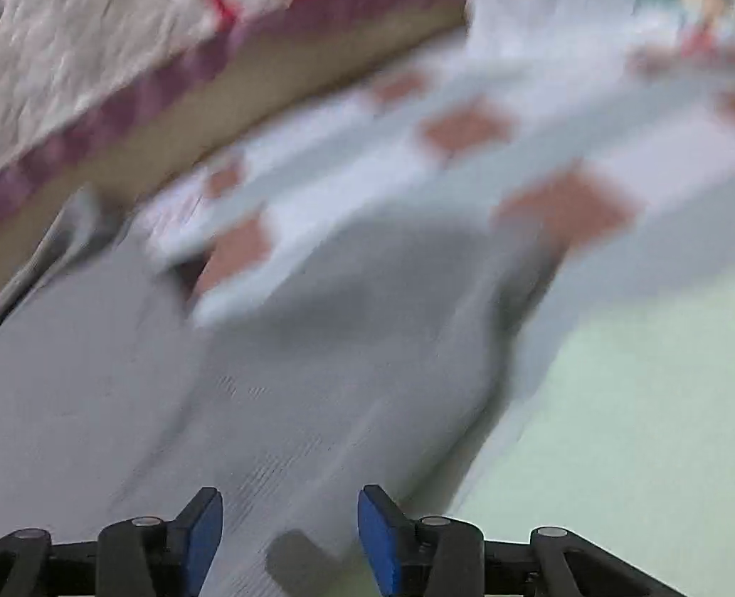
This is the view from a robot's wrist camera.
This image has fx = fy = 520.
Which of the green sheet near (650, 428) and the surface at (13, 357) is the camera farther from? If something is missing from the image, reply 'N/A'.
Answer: The surface at (13, 357).
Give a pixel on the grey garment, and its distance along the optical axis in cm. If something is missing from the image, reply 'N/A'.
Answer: (166, 414), 28 cm
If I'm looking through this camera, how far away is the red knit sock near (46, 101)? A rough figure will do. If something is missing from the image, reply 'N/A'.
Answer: N/A
